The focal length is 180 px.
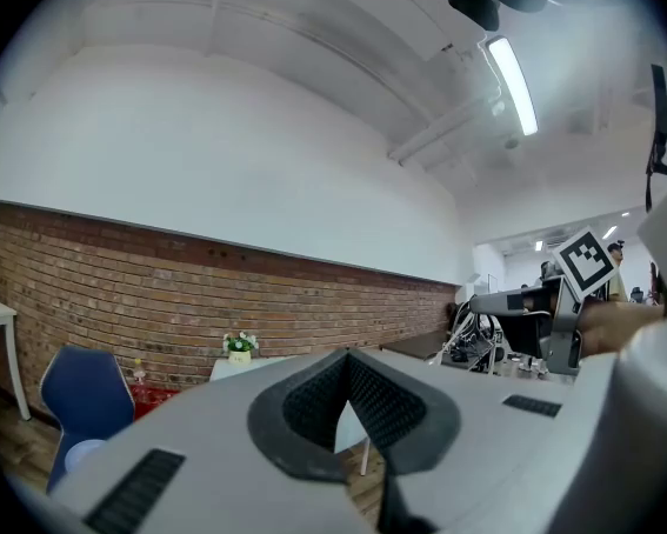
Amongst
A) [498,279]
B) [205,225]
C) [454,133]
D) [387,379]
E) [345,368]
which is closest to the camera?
[387,379]

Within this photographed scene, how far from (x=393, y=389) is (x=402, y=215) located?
1870 millimetres

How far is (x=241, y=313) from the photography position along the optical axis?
98.3 cm

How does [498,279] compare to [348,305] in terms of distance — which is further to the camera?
[498,279]

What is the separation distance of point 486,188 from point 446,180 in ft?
2.611

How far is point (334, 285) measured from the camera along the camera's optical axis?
1341 millimetres

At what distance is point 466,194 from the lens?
257.5 centimetres

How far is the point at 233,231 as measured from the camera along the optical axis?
88.7 cm

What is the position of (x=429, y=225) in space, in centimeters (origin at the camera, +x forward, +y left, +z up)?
(200.4, -120.3, 52.2)

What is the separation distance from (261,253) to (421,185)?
83.77 inches

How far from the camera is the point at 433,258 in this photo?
1.936 metres

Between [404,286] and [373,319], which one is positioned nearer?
[373,319]

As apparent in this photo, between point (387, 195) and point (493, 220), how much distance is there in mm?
2132

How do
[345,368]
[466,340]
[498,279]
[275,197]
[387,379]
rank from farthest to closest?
[498,279] > [466,340] > [275,197] > [345,368] > [387,379]

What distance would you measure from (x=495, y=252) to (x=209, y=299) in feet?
18.144

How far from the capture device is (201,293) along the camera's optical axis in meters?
0.878

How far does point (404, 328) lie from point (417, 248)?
0.857 meters

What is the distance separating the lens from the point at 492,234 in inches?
86.23

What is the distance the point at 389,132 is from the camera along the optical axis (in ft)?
5.652

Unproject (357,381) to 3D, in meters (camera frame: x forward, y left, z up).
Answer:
(0.093, -0.013, -0.068)

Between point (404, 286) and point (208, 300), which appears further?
point (404, 286)

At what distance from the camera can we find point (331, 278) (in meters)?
1.331

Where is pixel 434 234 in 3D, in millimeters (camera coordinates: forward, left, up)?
(2037, -1286, 411)
